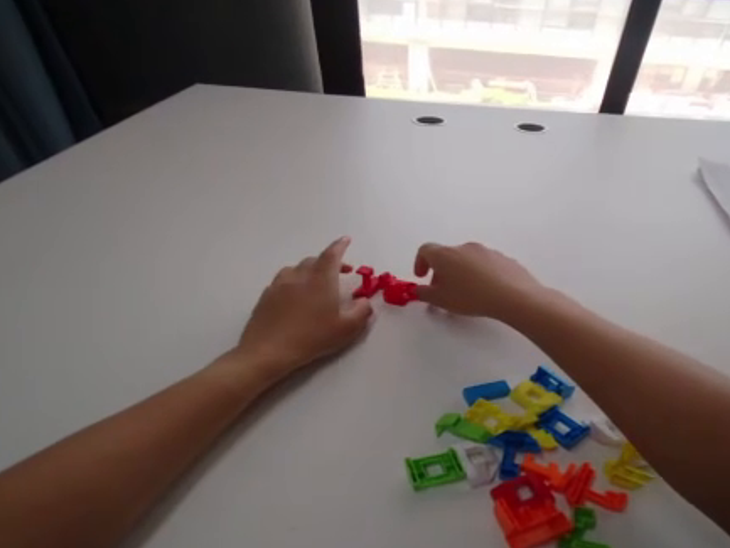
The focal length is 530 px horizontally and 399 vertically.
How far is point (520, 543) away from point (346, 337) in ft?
0.790

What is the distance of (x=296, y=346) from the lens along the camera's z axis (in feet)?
1.359

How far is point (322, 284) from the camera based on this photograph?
46.4 centimetres

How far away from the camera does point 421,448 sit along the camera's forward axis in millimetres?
367

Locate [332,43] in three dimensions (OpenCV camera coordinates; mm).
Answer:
(-74, -856, 1592)

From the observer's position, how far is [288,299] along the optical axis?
453 mm

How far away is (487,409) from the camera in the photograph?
1.261 ft

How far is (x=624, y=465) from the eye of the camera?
0.332 m

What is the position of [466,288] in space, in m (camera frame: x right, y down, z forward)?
(0.085, 0.017, 0.426)

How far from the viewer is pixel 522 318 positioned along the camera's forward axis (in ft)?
1.231

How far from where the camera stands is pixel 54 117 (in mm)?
1814

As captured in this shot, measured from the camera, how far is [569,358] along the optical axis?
336 mm

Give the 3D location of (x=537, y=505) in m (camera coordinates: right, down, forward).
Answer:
(0.108, 0.195, 0.307)
